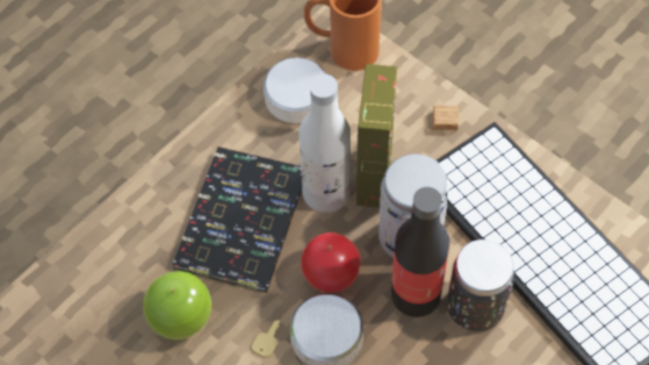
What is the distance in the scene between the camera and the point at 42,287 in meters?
1.433

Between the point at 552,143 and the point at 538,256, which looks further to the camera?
the point at 552,143

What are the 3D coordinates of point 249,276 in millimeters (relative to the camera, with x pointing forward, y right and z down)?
(1424, -91, 112)

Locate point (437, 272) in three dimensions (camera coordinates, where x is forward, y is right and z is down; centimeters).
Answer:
(131.2, 12.4, 9.9)

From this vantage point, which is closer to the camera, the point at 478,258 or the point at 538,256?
the point at 478,258

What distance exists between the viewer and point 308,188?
144.6 centimetres

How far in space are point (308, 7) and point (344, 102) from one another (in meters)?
0.132

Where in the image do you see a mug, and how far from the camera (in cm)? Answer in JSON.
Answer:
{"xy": [351, 30], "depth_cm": 151.1}

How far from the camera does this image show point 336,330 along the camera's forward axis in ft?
4.464

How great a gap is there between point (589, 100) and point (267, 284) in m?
1.341

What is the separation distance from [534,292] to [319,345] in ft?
0.863

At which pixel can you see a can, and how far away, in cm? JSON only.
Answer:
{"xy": [326, 331], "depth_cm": 136.0}

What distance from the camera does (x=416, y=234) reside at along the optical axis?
4.134 ft

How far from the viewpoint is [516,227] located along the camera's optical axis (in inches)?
56.87

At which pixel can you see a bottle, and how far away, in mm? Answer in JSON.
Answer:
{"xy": [420, 256], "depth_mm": 1277}

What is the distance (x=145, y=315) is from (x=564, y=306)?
0.488 m

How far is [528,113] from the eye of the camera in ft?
8.366

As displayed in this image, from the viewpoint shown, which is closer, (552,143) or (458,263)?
(458,263)

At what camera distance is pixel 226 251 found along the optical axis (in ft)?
4.729

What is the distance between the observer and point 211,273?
56.17 inches

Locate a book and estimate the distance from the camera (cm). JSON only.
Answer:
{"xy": [240, 219], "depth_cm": 146.4}
